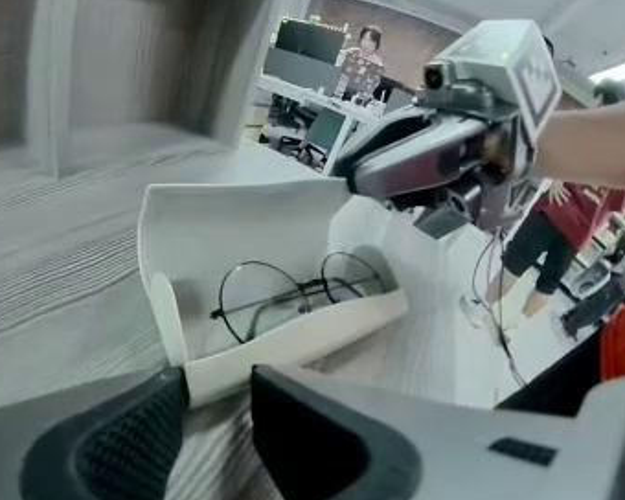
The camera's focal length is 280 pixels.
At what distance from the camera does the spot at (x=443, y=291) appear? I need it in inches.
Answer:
Approx. 11.5in
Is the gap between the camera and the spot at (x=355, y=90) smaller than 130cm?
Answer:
No
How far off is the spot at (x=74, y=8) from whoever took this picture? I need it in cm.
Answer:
Approx. 9.5cm
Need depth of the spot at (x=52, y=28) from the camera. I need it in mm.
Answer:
Approx. 92mm
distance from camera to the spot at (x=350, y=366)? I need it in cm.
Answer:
Approx. 16.4cm
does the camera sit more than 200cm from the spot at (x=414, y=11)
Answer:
Yes
